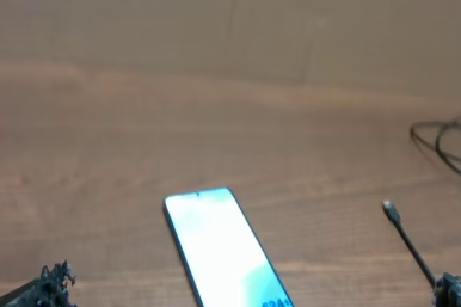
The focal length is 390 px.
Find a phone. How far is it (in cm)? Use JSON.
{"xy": [243, 296], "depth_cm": 32.6}
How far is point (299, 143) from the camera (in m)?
0.538
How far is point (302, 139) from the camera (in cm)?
54.9
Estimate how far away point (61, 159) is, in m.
0.418
